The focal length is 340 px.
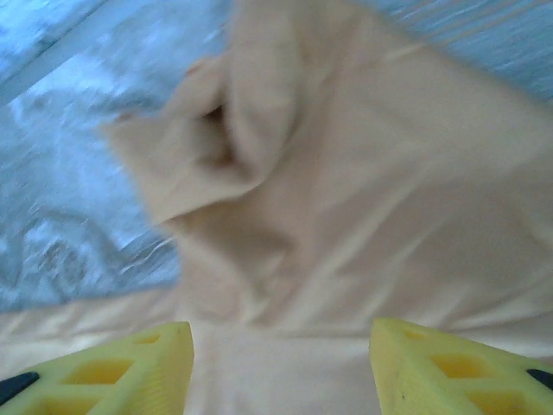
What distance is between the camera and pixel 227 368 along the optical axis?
16.6 centimetres

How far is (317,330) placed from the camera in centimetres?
14.1

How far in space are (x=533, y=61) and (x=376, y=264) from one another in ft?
0.266

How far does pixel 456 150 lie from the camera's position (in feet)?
0.366

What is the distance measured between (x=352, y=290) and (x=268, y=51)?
105mm

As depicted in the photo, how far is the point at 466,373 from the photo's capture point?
0.226ft

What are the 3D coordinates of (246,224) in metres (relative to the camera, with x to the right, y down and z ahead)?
(-0.014, 0.007, 0.155)

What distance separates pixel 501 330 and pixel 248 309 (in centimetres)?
10.0

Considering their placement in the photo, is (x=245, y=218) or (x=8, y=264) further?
(x=8, y=264)

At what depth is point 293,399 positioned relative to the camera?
14.9cm

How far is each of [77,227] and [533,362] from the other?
241 mm

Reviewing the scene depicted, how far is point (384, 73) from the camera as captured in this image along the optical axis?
12.1 centimetres

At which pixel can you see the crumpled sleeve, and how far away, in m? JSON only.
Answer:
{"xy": [225, 130], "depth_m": 0.142}

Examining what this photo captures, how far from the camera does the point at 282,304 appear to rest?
0.148m

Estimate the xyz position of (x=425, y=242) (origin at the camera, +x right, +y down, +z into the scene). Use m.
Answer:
(0.052, 0.012, 0.118)

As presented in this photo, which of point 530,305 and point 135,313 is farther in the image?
point 135,313

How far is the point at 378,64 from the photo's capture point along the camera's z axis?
12.2 centimetres

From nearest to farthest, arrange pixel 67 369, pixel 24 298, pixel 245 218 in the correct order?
pixel 67 369 → pixel 245 218 → pixel 24 298
